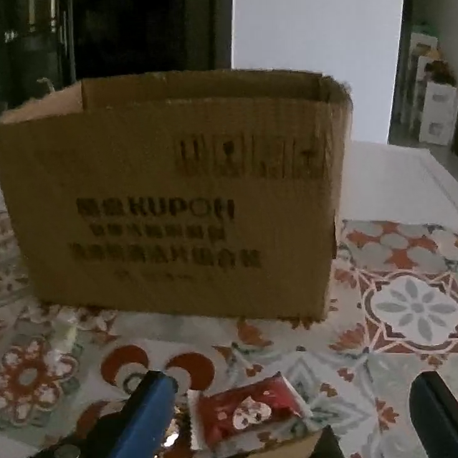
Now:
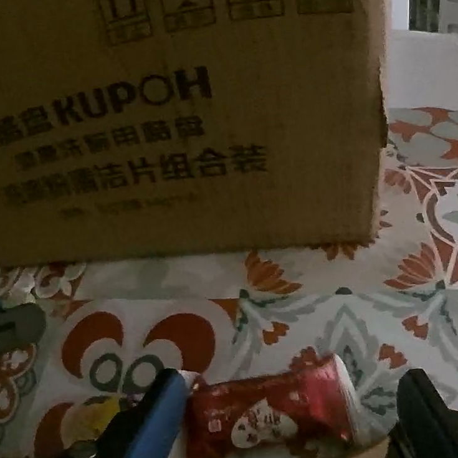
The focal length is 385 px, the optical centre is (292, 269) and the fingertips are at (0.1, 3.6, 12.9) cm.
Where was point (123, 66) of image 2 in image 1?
[181, 188]
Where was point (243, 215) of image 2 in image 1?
[240, 294]
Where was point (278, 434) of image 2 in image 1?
[259, 418]
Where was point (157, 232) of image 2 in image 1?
[178, 297]
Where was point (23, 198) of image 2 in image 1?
[86, 256]
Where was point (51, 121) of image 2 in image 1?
[124, 209]
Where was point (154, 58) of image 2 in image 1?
[202, 188]
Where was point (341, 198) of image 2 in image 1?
[304, 291]
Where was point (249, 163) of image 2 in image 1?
[250, 261]
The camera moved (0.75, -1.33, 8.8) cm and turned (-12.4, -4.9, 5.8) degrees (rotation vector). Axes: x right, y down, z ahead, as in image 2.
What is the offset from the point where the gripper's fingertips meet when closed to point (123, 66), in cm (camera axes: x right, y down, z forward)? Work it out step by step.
Match in image 1: (181, 188)
Lens distortion: too large to triangulate
Estimated depth ≈ 11.0 cm
Right of the camera ≈ -5.8 cm
Down from the camera ≈ -7.0 cm
From the fingertips = (right, down, depth) - fingertips = (-5.8, -7.0, 11.0) - (0.1, 3.6, 12.9) = (-5.9, -10.6, -1.9) cm
Is that point where the fingertips would close? no
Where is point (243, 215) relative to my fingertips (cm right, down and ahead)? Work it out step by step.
Match in image 1: (240, 294)
Lens distortion: small
Without the rotation = (240, 294) rotated by (12.4, 4.9, -5.8) degrees = (272, 214)
Shift in x = 272 - 243 = 29 px
Pixels from centre = 272 - 292 = -20 px
Depth = (focal length * move right - pixels from centre * move ahead) / shift = (385 * 0.75 - (-20) * 8.8) / 29 = (288.75 - (-176)) / 29 = 464.75 / 29 = 16.0 cm
Right of the camera = (x - centre x) * depth / focal length = (243 - 292) * 16.0 / 385 = -2.0 cm
Down from the camera = (y - centre y) * depth / focal length = (215 - 269) * 16.0 / 385 = -2.2 cm
From the fingertips = (right, down, depth) - fingertips = (-2.0, -2.2, 16.0) - (0.1, 3.6, 12.9) = (-2.1, -5.8, 3.1) cm
Is that point where the fingertips would close? no
